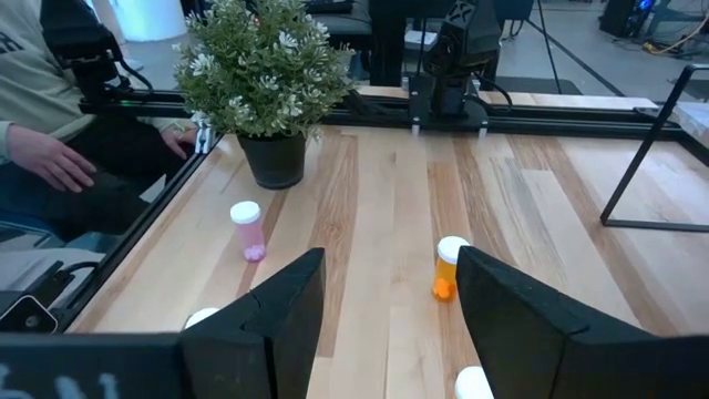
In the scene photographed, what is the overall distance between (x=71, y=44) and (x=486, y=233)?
0.68 metres

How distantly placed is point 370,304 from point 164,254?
0.732 ft

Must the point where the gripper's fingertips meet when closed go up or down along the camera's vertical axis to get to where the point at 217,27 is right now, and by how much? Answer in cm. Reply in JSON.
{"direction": "up", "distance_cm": 18.8}

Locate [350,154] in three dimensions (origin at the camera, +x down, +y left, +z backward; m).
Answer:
(-0.069, 0.015, -0.532)

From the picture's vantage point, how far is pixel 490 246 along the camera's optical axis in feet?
1.26

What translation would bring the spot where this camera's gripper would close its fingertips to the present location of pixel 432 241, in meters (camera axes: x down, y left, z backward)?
(0.024, -0.068, -0.283)

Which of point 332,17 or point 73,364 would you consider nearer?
point 73,364

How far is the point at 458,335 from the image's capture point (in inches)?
11.96

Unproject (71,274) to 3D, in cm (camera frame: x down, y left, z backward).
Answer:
(6.6, 26.3, -32.3)

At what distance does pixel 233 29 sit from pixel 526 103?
0.55 m

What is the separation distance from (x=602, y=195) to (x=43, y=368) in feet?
1.77

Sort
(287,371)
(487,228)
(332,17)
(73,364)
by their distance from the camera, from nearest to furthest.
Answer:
(73,364) < (287,371) < (487,228) < (332,17)

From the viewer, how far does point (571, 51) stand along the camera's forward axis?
11.198 feet

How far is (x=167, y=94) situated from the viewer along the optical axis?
0.65 meters

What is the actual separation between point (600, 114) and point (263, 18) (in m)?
0.56

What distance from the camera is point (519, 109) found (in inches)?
24.07

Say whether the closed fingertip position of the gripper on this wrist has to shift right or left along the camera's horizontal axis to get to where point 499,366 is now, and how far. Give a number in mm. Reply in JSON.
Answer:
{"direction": "right", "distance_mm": 20}

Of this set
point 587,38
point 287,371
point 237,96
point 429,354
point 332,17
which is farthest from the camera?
point 587,38

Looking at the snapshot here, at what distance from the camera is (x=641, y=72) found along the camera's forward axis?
2.98 m

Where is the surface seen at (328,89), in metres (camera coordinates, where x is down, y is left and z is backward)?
(-0.121, 0.035, -0.388)

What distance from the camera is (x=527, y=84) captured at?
2701mm

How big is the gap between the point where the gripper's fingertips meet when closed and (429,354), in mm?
214

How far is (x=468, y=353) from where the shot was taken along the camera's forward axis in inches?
11.48

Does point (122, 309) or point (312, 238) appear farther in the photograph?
point (312, 238)

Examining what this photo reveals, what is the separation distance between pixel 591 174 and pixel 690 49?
428.5 cm

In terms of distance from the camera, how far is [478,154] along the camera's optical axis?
532mm
